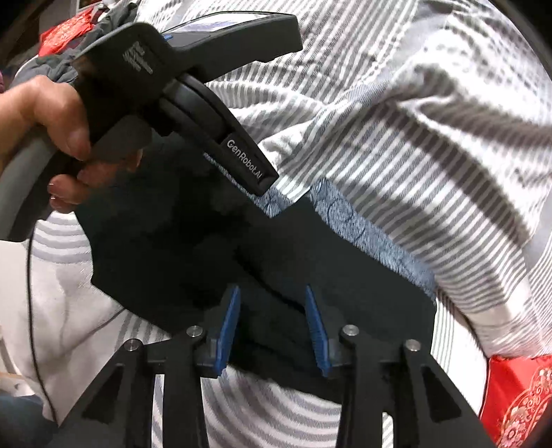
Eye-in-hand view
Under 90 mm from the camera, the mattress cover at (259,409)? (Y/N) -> N
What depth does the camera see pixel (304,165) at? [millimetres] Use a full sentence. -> Pixel (304,165) has a depth from the camera of 274 mm.
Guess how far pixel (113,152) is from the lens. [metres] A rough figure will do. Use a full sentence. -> Pixel (113,152) appears at a camera distance of 0.08 m.
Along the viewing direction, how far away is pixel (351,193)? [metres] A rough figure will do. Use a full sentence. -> The z-distance from the camera to pixel (351,193) is 0.26 m.
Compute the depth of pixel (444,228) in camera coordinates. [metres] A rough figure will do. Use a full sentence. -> The estimated depth of pixel (444,228) from the camera is 0.20 m.
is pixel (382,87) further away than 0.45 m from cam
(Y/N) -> N
